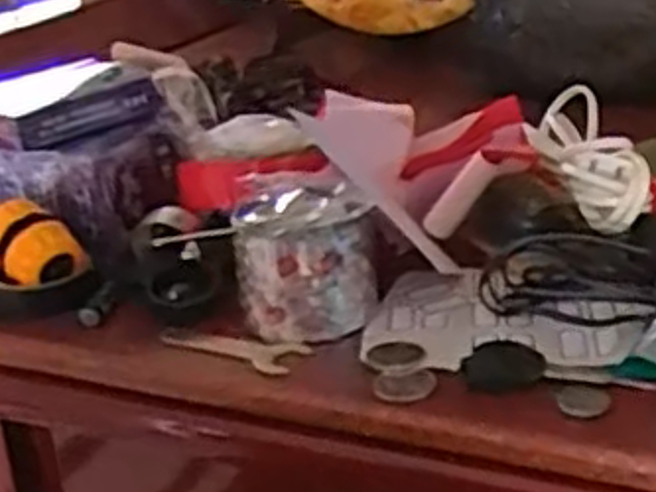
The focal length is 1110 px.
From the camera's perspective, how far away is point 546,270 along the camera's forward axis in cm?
47.7

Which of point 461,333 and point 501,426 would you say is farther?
point 461,333

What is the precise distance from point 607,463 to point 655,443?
27 mm

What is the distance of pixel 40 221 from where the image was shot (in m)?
0.531

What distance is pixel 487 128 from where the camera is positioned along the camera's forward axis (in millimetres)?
561

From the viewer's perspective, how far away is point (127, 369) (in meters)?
0.497

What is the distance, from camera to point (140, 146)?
23.72 inches

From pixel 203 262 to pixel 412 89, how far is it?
1.025ft

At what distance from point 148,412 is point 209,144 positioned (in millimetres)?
143

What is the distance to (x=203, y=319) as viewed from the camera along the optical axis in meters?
0.503

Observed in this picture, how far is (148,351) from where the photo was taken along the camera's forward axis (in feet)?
1.648

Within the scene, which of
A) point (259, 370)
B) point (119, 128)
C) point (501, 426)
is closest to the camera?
point (501, 426)

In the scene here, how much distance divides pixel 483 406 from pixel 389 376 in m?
0.045

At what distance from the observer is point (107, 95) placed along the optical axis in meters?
0.588

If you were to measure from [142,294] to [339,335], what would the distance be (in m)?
0.090

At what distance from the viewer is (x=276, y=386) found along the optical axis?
462 mm

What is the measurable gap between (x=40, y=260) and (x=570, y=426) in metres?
0.258

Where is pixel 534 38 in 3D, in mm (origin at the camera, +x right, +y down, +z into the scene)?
(144, -145, 762)

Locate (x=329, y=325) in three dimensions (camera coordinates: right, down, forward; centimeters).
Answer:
(0.2, 3.5, 49.2)

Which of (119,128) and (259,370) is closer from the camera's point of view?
(259,370)

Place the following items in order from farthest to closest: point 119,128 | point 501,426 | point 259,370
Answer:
point 119,128 → point 259,370 → point 501,426

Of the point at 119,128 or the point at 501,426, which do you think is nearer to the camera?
the point at 501,426

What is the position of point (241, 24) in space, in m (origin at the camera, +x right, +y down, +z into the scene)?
(-0.073, -0.192, 0.976)
